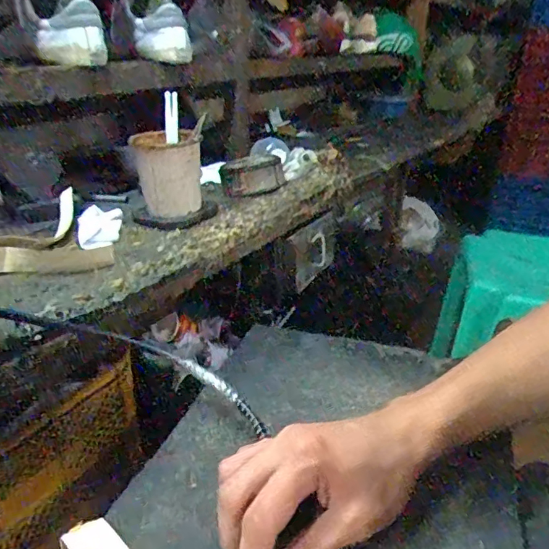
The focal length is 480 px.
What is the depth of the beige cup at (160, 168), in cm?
66.0
